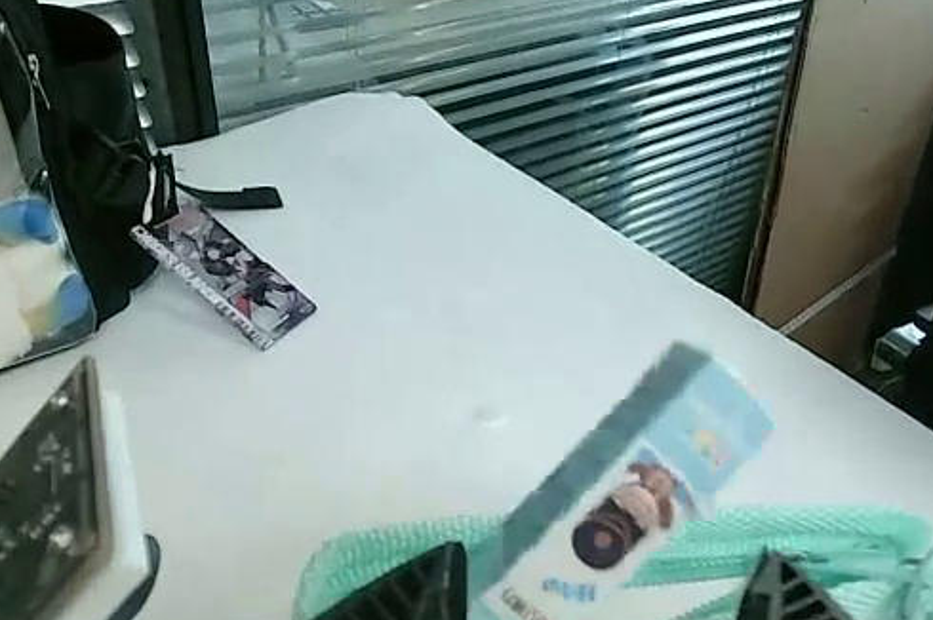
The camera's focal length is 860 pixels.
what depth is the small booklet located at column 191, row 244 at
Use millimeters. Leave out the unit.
502

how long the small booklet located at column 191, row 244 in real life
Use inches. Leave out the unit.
4

